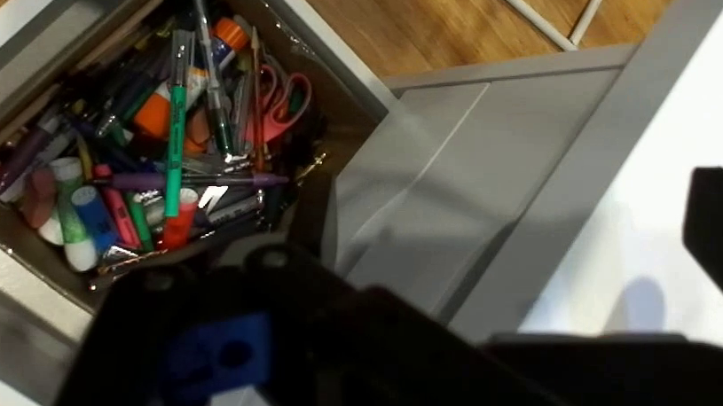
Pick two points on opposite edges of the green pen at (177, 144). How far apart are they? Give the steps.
Real span ≈ 13.2 cm
Edge pixels: (174, 216), (183, 29)
Apparent span = √((183 - 174)² + (216 - 29)²) = 187 px
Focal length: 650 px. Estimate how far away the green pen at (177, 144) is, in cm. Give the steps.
Distance = focal length · real span / apparent span = 650 · 13.2 / 187 = 45.9 cm
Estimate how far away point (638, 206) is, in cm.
24.4
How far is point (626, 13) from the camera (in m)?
1.259
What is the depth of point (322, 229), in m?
0.128
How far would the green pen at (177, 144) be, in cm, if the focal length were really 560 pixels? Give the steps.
Distance = focal length · real span / apparent span = 560 · 13.2 / 187 = 39.5 cm
